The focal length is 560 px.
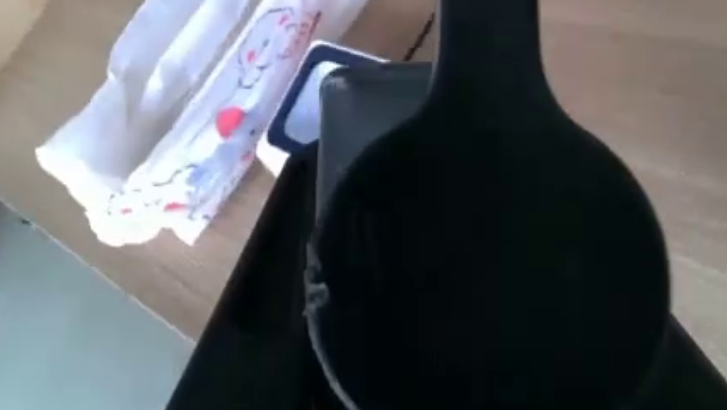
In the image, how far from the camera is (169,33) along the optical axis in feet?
1.826

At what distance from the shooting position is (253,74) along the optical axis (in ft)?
1.453

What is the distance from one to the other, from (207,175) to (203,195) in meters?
0.018

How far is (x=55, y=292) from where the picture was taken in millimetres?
1560

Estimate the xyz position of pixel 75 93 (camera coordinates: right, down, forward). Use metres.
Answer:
(-0.343, -0.134, 0.651)

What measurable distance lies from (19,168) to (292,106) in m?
0.394

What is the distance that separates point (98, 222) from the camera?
0.502 metres

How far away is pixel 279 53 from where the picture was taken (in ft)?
1.482

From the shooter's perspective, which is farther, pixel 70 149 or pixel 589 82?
pixel 70 149

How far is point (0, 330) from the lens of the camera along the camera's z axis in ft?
5.187

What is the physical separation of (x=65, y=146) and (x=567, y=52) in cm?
44.7

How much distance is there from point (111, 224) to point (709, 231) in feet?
1.527

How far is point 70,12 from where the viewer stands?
0.734 m

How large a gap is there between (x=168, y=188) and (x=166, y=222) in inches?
1.38

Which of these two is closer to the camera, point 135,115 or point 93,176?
point 93,176

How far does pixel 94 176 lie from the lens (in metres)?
0.451

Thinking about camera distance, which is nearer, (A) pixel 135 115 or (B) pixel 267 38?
(B) pixel 267 38

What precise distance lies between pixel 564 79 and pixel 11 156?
613 mm

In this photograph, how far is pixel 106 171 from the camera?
20.87 inches

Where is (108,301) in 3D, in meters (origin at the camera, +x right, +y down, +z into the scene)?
(-0.681, 0.257, 1.477)

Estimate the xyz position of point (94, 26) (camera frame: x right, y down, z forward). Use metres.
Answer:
(-0.344, -0.229, 0.698)
